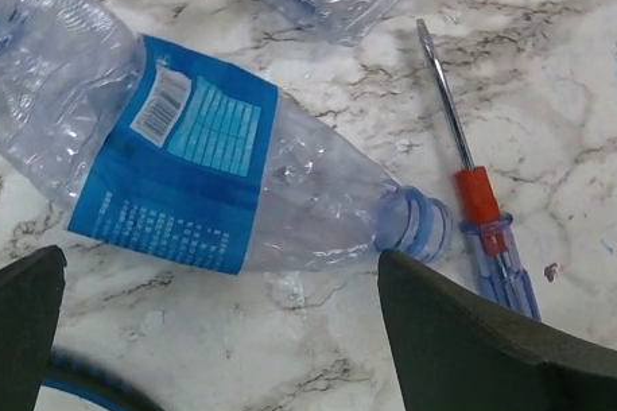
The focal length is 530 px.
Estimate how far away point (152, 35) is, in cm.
22.8
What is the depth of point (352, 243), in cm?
24.9
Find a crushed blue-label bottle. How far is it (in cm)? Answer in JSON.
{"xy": [173, 187], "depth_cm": 19.3}
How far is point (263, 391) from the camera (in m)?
0.245
